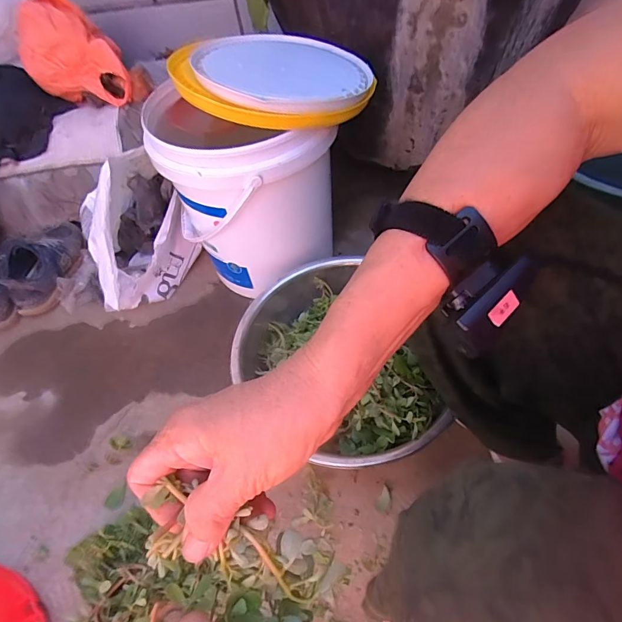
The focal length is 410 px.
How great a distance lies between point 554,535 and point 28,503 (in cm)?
76.3

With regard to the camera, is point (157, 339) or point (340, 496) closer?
point (340, 496)

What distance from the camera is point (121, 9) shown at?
3.791ft

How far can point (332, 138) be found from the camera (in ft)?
2.122

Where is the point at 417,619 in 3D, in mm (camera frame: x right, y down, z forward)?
(42, 122, 155)

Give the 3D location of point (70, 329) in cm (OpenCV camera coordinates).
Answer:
(-47.7, 3.8, 84.5)

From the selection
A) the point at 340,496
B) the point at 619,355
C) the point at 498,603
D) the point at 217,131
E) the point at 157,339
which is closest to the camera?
the point at 498,603

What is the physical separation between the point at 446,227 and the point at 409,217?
2.2 cm

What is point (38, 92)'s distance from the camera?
1.047 metres

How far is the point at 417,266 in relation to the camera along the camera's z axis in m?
0.230

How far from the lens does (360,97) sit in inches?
23.19

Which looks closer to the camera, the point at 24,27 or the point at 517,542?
the point at 517,542

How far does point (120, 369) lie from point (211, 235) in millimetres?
311

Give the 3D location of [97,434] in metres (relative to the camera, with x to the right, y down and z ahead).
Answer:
(-0.364, 0.212, 0.713)

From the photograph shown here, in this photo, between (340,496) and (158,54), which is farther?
(158,54)

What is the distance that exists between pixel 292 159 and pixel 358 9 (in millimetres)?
283

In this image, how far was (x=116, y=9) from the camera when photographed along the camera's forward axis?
1155mm

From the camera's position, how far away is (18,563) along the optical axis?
1.970 ft

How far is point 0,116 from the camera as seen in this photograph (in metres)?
0.974

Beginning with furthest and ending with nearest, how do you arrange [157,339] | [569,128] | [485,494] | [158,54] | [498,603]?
[158,54], [157,339], [569,128], [485,494], [498,603]

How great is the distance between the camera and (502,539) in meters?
0.145

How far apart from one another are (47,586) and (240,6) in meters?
1.325

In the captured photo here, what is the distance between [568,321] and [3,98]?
122.9 cm
